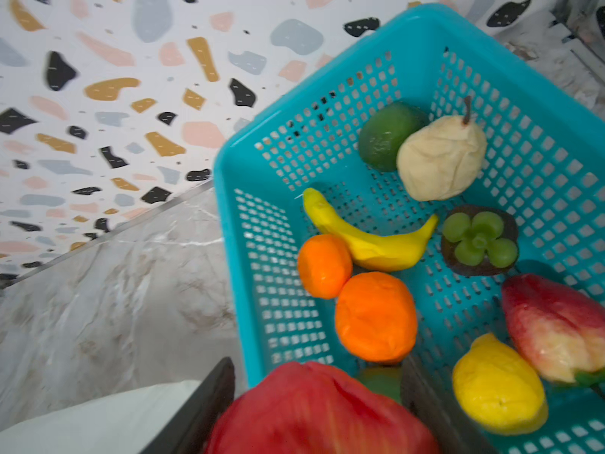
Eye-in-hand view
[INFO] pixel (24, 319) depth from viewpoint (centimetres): 55.7
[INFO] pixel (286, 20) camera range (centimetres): 28.3
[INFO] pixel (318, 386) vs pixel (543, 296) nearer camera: pixel (318, 386)
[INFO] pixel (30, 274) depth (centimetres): 64.4
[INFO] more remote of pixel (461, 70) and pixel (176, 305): pixel (176, 305)
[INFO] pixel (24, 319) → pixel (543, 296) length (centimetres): 84.3
